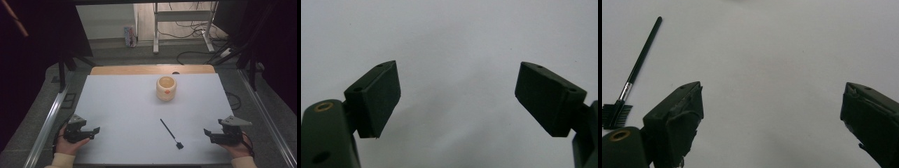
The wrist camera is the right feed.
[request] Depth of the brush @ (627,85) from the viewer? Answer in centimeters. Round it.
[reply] Maybe 19 centimeters.
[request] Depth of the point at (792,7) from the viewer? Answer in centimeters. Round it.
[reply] Maybe 25 centimeters.
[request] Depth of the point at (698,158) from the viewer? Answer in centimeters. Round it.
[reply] Maybe 14 centimeters.
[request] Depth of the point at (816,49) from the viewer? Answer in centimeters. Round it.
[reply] Maybe 20 centimeters.
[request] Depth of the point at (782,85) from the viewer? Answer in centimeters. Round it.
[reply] Maybe 18 centimeters.
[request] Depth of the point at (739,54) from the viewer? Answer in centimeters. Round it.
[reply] Maybe 21 centimeters.
